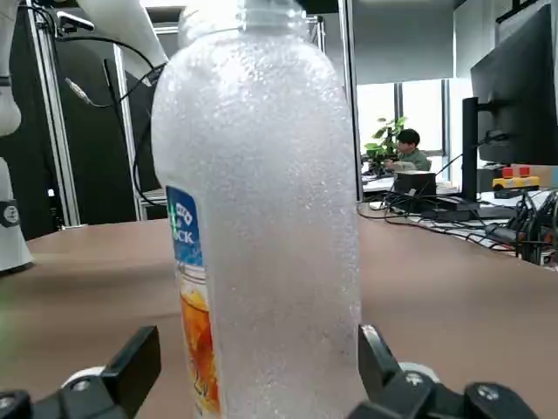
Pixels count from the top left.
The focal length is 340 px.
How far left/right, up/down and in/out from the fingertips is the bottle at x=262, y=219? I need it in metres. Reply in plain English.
To get to the bottle at x=262, y=219: 0.003 m right, 0.056 m up and 0.034 m back.
